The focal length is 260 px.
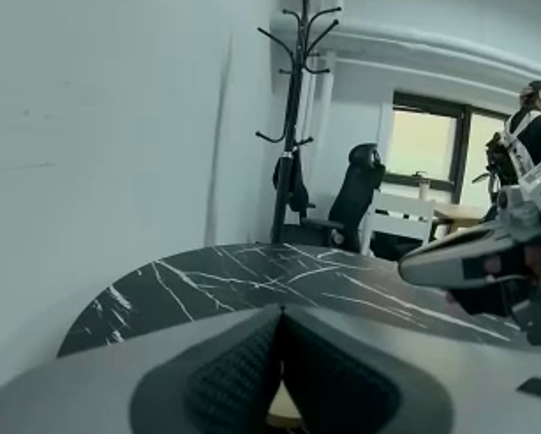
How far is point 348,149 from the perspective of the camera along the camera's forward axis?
2.29m

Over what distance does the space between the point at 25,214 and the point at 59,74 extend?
9.57 inches

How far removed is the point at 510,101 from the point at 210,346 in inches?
136.49

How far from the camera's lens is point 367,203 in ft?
5.30

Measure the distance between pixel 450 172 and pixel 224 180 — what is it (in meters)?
2.44

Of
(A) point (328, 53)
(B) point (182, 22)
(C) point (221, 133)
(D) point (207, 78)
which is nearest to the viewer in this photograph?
(B) point (182, 22)

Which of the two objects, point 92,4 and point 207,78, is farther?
point 207,78

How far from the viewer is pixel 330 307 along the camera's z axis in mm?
482

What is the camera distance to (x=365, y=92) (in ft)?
7.13

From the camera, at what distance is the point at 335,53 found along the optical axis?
2.04 metres

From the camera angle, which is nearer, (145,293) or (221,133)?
(145,293)

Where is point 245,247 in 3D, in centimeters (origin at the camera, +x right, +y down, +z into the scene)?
(-6.7, 8.5, 72.9)

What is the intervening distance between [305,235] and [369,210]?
422 millimetres

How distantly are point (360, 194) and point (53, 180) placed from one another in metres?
1.61

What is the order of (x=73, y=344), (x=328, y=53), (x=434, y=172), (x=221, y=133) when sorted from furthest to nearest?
(x=434, y=172), (x=328, y=53), (x=221, y=133), (x=73, y=344)

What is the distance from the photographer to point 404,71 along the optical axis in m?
2.07

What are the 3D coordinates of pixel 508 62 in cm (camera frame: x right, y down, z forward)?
(195.2, -116.9, 148.9)

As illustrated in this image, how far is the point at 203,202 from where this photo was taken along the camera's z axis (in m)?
1.14

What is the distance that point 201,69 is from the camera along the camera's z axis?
2.838ft

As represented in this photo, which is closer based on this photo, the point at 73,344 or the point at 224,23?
the point at 73,344

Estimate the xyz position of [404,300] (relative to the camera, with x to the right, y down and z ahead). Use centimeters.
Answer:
(27.9, 18.3, 52.7)

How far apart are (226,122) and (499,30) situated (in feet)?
9.41

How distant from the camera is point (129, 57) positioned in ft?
1.65
